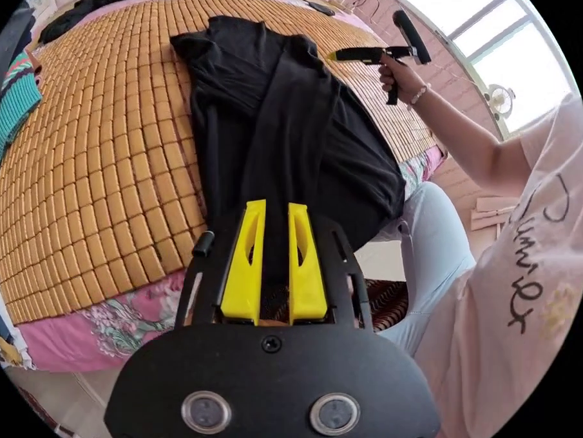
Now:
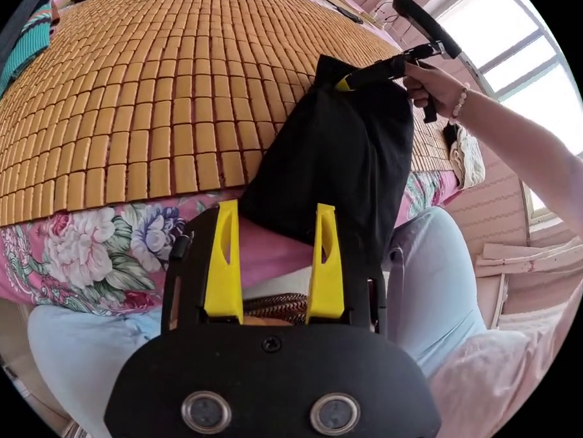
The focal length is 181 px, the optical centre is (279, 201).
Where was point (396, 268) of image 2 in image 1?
[405, 237]
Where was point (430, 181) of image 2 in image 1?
[419, 163]
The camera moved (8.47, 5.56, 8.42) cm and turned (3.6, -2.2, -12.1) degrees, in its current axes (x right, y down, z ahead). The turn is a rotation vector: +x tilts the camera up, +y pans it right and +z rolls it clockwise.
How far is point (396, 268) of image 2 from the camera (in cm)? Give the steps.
In image 1: (405, 237)
Lens distortion: too large to triangulate
Depth: about 29.7 cm
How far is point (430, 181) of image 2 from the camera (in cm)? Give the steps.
In image 1: (419, 163)
Lens distortion: too large to triangulate
Depth: about 36.0 cm
